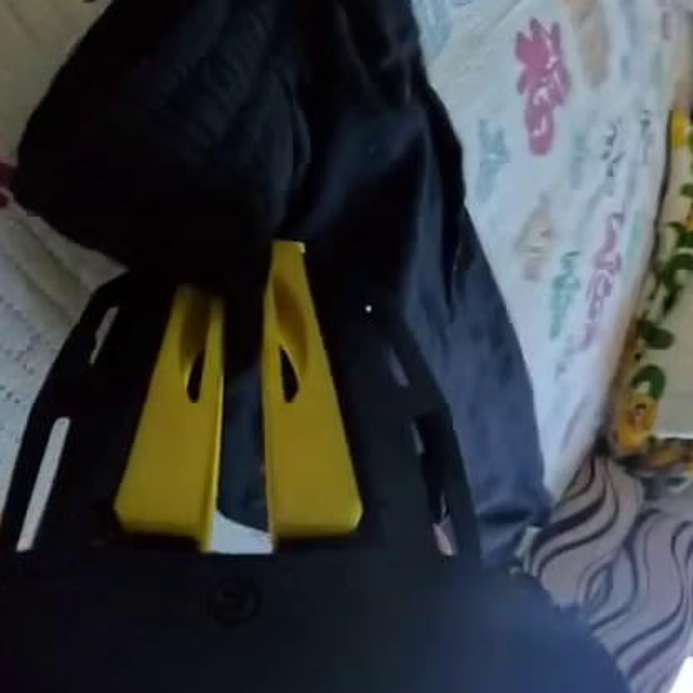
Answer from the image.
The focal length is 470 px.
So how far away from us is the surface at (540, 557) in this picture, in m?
1.151 metres

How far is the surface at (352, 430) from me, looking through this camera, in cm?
8.2 centimetres

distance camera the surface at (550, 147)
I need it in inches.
17.1 inches

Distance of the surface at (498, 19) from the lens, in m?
0.312 metres

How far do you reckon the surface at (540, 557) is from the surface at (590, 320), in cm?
73.2 centimetres

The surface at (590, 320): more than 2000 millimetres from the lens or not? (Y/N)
N

